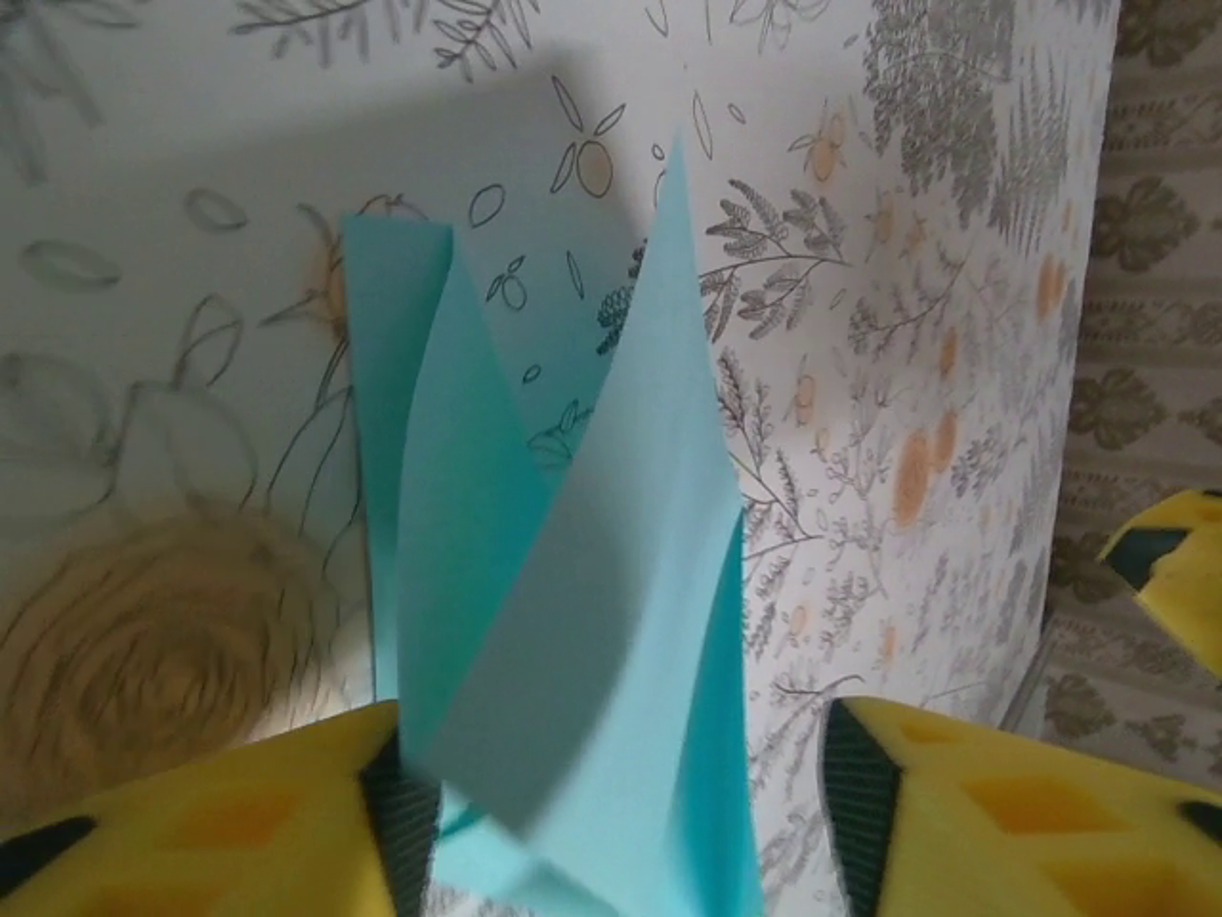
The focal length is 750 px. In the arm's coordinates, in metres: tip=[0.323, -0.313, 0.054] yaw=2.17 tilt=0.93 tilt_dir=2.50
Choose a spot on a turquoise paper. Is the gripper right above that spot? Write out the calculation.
Turquoise paper: at (493, 564)
Going straight down, the gripper lands at: (440, 652)
Error right in the image: about 0.004 m
Error up in the image: about 0.015 m
Image right, in the arm's axes = (cos(yaw), sin(yaw)) = (cos(2.17), sin(2.17)) = (-0.564, 0.826)
Image up, in the arm's axes = (-sin(yaw), cos(yaw)) = (-0.826, -0.564)
Move = error right * image right + error up * image up = 0.004 * (-0.564, 0.826) + 0.015 * (-0.826, -0.564) = (-0.015, -0.005) m
Goal = tip + move = (0.323, -0.313) + (-0.015, -0.005) = (0.308, -0.318) m
Length of the move = sqrt((-0.015)^2 + (-0.005)^2) = 0.016 m
Lined up (within 0.02 m)? 0.016 < 0.02, so yes
